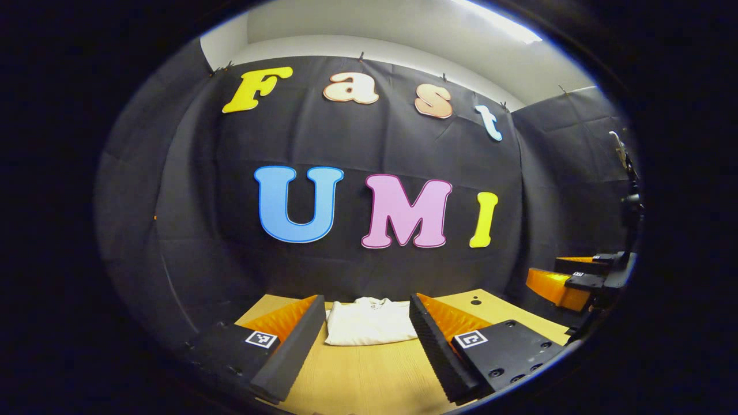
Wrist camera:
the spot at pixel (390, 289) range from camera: 73.6 centimetres
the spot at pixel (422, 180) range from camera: 68.6 centimetres
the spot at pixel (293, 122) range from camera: 60.2 centimetres
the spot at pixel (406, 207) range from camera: 69.0 centimetres
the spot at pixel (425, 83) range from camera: 67.4 centimetres
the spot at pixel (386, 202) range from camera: 67.9 centimetres
